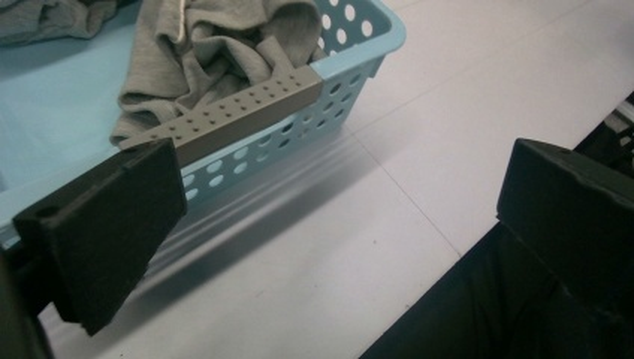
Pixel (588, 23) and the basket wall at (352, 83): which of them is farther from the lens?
pixel (588, 23)

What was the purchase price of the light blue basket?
The price of the basket cannot be determined from the photo.

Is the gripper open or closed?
It is open.

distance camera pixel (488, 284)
approx. 21.6 cm

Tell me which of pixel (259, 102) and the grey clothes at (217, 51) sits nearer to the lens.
pixel (259, 102)

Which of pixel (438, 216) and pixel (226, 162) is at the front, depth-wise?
pixel (226, 162)

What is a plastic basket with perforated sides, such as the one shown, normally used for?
It is normally used for holding and carrying items such as laundry.

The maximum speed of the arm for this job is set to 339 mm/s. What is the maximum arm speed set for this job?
339 mm/s.

